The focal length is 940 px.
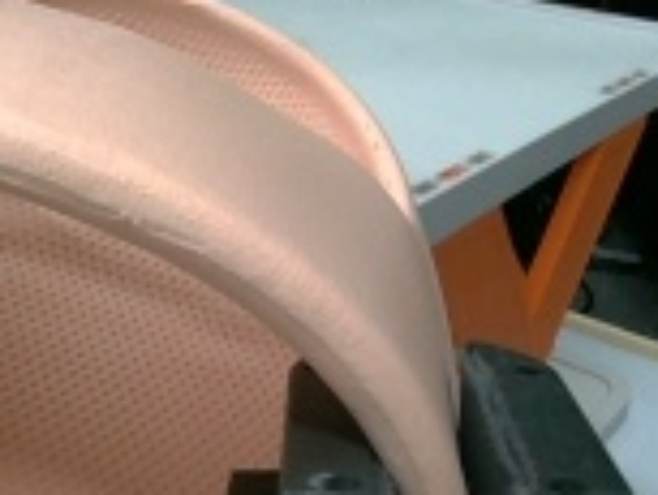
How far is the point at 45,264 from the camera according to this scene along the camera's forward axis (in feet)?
0.56

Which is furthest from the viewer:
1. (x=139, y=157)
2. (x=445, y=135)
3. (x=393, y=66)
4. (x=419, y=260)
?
(x=393, y=66)

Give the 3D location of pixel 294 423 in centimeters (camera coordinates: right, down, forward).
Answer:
(-0.3, 1.6, 8.4)

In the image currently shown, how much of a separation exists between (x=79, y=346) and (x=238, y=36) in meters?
0.07

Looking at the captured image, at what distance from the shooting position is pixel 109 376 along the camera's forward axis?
0.17 metres

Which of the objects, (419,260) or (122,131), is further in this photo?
(419,260)

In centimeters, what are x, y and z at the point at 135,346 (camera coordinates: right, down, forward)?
(-3.6, 1.8, 17.1)

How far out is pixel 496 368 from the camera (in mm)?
96

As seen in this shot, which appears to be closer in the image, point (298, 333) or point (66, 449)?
point (298, 333)

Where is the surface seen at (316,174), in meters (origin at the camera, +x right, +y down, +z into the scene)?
(-0.001, -0.007, 0.096)

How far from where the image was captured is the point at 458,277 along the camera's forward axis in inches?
9.60

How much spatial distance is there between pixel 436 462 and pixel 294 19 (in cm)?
32.2

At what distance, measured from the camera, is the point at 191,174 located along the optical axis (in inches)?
3.14

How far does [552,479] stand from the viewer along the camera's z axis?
0.07 meters

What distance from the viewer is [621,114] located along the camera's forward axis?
0.974ft

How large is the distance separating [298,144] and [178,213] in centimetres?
2.8

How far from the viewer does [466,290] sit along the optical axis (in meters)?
0.25

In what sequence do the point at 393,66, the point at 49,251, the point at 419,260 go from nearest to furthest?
the point at 419,260
the point at 49,251
the point at 393,66

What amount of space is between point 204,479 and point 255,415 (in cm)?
1.6

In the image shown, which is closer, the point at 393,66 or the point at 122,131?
the point at 122,131

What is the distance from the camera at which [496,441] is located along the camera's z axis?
0.08 meters

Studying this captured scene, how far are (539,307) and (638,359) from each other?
0.22m

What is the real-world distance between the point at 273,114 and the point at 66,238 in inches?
3.06
